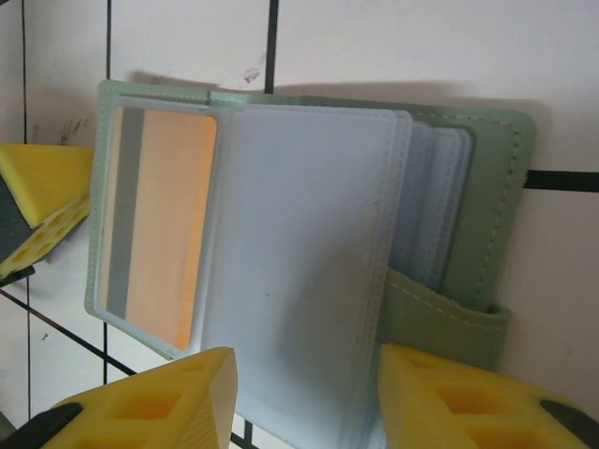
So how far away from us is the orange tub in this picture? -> I'd need a view that shows the orange tub, and this one doesn't.
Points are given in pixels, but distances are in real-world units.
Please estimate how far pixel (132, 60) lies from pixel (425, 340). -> approximately 16.2 cm
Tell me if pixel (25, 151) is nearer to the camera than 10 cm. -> no
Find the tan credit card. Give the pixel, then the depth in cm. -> (161, 224), 13.6 cm
